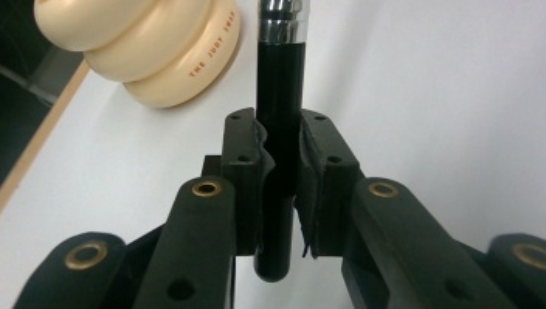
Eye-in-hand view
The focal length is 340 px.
| the surface at (407, 53) distance from the bright chrome ferrule near (283, 25) (mm) | 97 |
| depth at the bright chrome ferrule near (283, 25) (mm) | 92 |
| the surface at (407, 53) camera distance (mm) | 166 |
